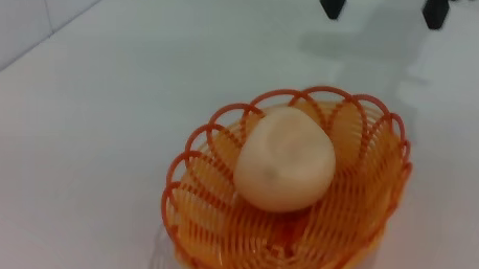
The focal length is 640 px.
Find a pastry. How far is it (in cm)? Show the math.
Position in the image: (286, 159)
Endpoints: (248, 136), (324, 193)
Size in pixels = sqrt((324 - 248)^2 + (193 - 136)^2) = 95 px
True size: about 5.6 cm
Distance = focal length * true size / size in pixels = 640 * 5.6 / 95 = 37.7 cm
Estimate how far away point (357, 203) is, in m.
0.377
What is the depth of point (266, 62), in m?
0.585
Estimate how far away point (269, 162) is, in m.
0.370
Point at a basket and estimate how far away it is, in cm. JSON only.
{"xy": [218, 224], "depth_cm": 36.4}
